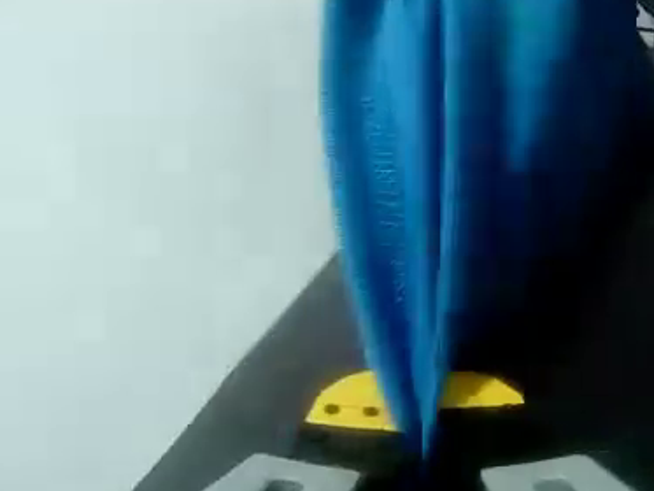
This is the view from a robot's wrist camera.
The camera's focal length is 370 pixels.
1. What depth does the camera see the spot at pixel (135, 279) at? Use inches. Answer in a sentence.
From the viewpoint of this photo, the spot at pixel (135, 279) is 21.8 in away.
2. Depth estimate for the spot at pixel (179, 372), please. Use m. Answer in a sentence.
In this image, the depth of the spot at pixel (179, 372) is roughly 0.550 m.
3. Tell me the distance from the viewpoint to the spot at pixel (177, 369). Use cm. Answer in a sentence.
The spot at pixel (177, 369) is at a depth of 55.1 cm.
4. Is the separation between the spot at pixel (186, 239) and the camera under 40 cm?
no
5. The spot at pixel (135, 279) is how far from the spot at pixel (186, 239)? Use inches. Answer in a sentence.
The segment joining the spot at pixel (186, 239) and the spot at pixel (135, 279) has a length of 4.7 in.
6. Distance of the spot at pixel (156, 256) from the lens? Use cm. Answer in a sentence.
The distance from the camera to the spot at pixel (156, 256) is 58.4 cm.
